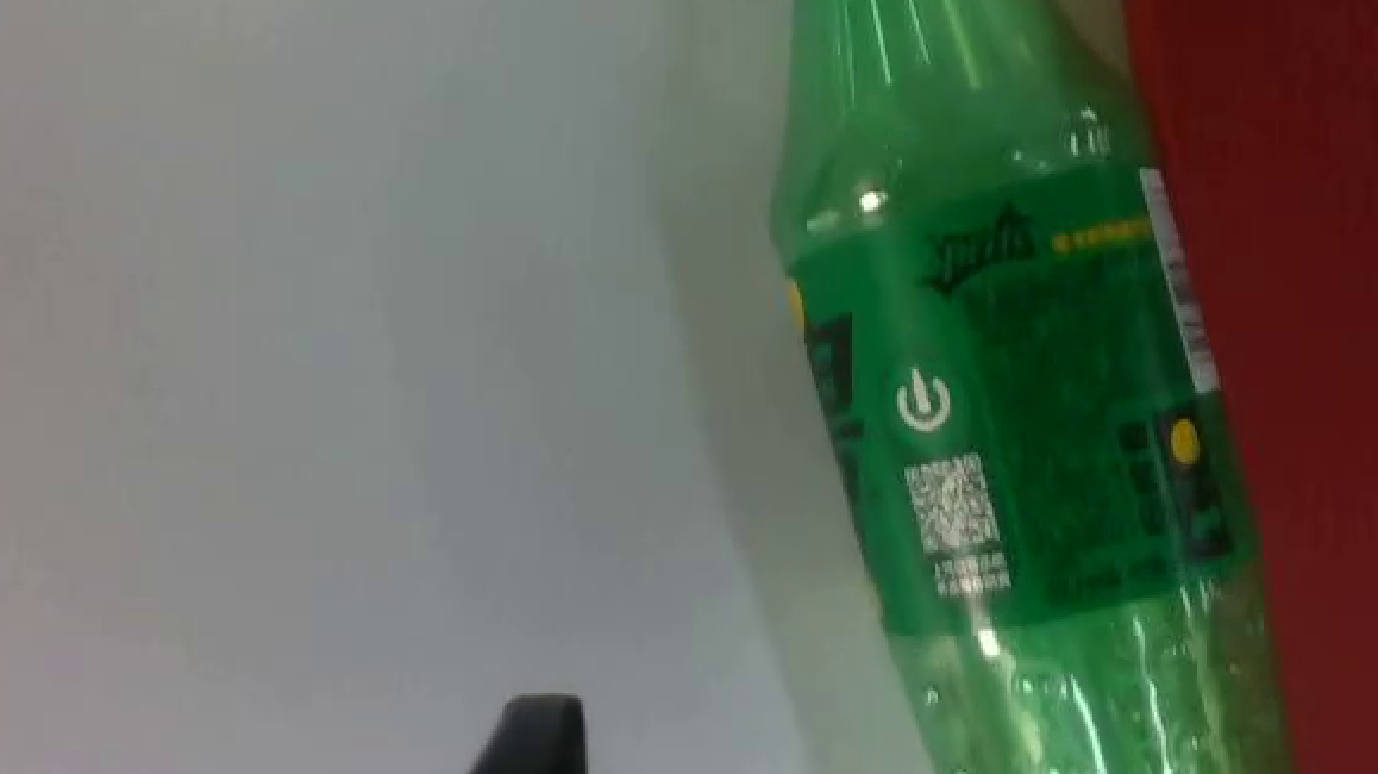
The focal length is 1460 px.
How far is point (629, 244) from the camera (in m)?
0.260
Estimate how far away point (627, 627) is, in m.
0.253
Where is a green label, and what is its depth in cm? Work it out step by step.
Location: (1022, 408)
Opposite edges: (972, 197), (1073, 611)
Span in pixels = sqrt((1073 - 972)^2 + (611 - 197)^2) = 426 px
Physical span ≈ 6.0 cm
Depth = focal length * physical span / span in pixels = 1460 * 6.0 / 426 = 20.6 cm
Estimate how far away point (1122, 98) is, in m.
0.224
